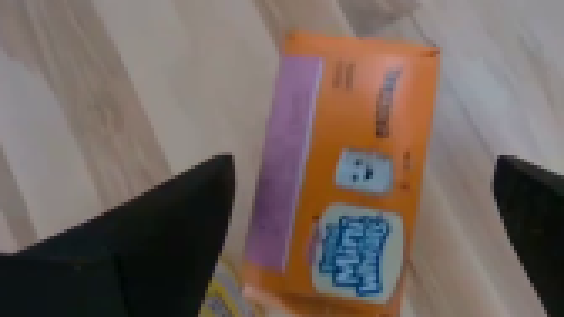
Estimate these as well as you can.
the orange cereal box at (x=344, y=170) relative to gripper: 0.2 inches to the left; 0.3 inches up; 0.4 inches back.
